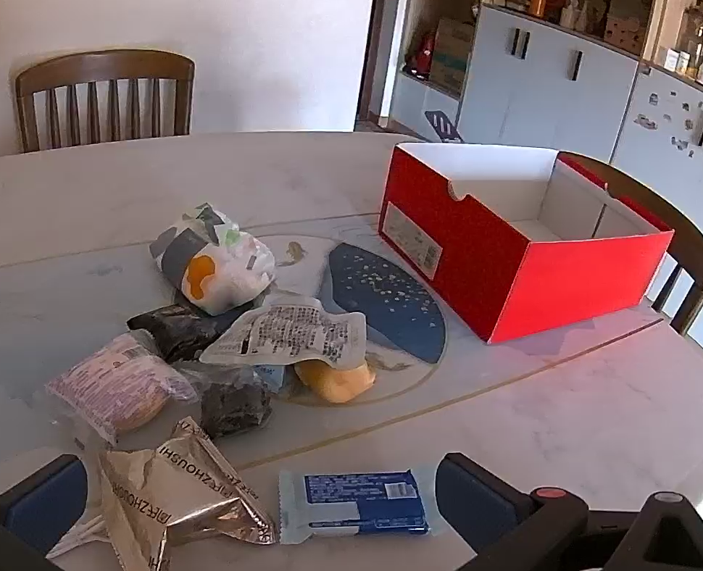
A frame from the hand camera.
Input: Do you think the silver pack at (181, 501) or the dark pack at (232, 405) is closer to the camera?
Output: the silver pack
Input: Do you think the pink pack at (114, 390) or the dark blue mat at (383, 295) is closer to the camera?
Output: the pink pack
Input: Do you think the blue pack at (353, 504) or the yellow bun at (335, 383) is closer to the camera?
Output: the blue pack
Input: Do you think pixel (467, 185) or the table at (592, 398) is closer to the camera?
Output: the table at (592, 398)
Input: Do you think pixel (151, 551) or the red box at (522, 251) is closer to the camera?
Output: pixel (151, 551)
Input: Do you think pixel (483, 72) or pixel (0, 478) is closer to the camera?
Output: pixel (0, 478)
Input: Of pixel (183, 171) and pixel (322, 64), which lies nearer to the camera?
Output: pixel (183, 171)
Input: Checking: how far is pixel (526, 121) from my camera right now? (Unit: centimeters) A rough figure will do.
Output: 217cm
